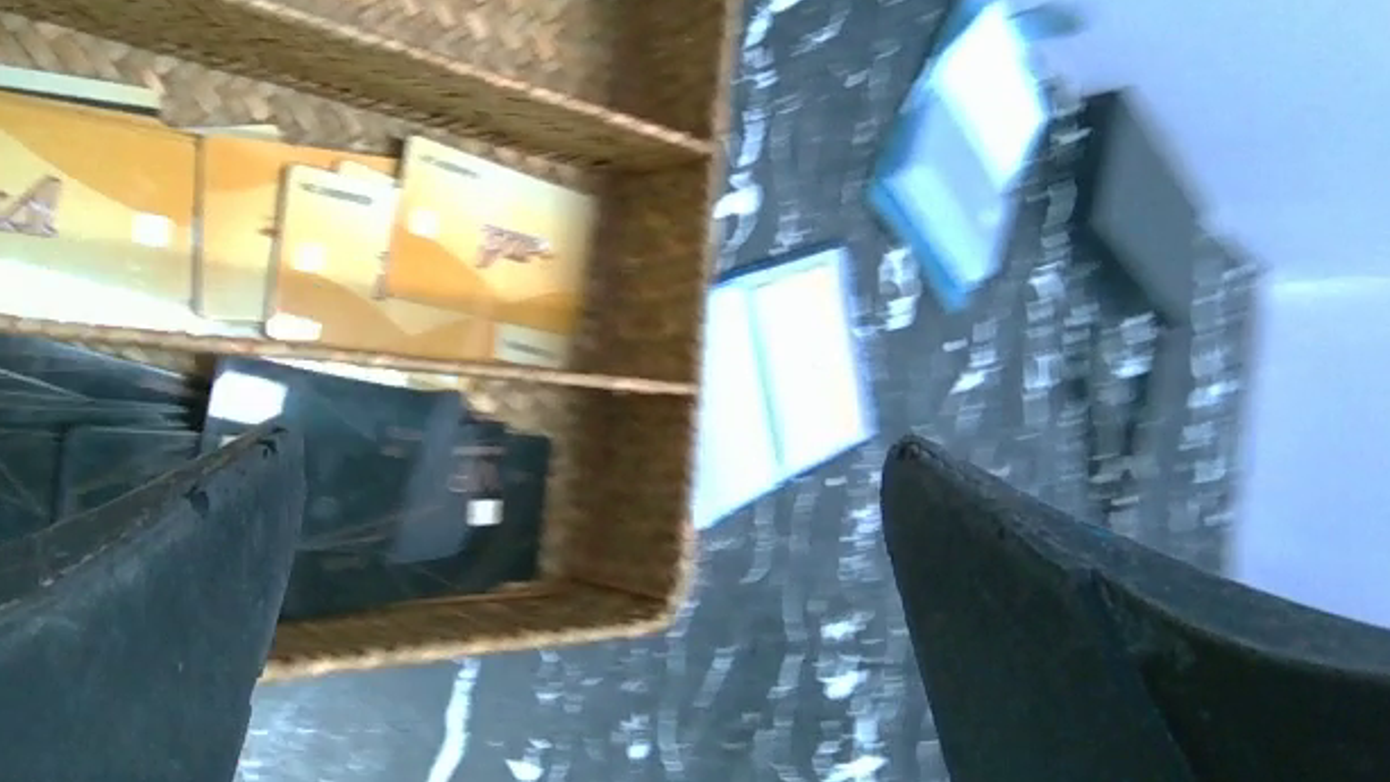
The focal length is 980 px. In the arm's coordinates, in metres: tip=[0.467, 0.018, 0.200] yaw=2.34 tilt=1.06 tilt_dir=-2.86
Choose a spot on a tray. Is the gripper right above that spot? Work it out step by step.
Tray: at (656, 236)
Spot straight below the gripper: (202, 395)
Offset right in the picture ~ 0.155 m
Offset up in the picture ~ 0.056 m
Picture right, in the arm's axes = (cos(yaw), sin(yaw)) = (cos(2.34), sin(2.34)) = (-0.696, 0.718)
Picture up, in the arm's axes = (-sin(yaw), cos(yaw)) = (-0.718, -0.696)
Move = offset right * picture right + offset up * picture up = 0.155 * (-0.696, 0.718) + 0.056 * (-0.718, -0.696) = (-0.148, 0.072) m
Target = tip + move = (0.467, 0.018) + (-0.148, 0.072) = (0.319, 0.090) m
Distance to move = sqrt((-0.148)**2 + 0.072**2) = 0.165 m
Lined up (within 0.02 m)? 0.165 >= 0.02, so no
